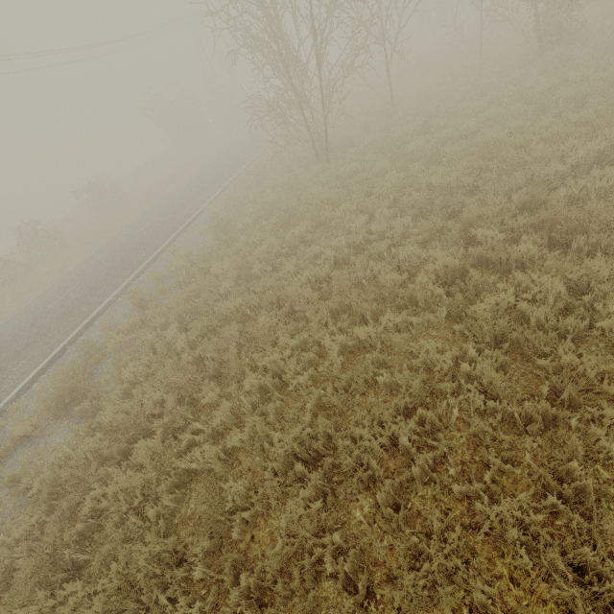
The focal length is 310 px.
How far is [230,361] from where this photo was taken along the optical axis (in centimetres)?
559

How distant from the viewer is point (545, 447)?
306cm

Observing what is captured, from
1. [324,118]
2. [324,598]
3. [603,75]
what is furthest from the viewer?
[324,118]

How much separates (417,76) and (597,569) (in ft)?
80.3

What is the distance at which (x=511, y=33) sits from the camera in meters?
17.4

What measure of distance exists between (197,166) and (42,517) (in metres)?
29.5

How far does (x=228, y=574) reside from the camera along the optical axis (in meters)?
3.29

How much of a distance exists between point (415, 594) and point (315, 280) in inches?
215

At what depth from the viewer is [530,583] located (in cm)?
264

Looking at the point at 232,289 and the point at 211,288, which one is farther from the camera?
the point at 211,288

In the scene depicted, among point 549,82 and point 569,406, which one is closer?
point 569,406

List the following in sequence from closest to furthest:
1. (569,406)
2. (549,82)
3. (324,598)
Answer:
(324,598), (569,406), (549,82)

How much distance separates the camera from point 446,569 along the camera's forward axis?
288 cm

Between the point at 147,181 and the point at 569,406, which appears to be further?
the point at 147,181

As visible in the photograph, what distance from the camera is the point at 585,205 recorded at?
4.70m

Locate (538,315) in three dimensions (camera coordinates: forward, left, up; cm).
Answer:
(409, -308, -11)

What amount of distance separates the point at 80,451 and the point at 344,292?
5377mm

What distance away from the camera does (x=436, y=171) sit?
28.0ft

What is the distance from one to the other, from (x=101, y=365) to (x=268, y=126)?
1077 inches

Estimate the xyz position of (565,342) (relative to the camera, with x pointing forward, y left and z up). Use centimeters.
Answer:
(372, -313, -42)

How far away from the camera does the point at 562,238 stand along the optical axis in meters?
5.11

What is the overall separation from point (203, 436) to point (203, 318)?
2.76 m
